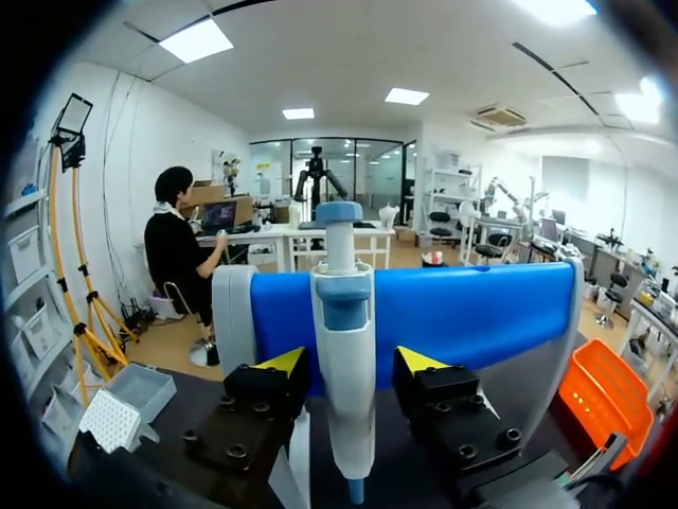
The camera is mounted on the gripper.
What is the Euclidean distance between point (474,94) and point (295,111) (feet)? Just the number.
10.6
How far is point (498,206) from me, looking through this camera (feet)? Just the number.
12.9
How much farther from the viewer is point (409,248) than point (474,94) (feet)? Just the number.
5.7
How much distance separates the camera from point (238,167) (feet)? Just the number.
14.2
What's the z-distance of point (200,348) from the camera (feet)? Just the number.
4.3
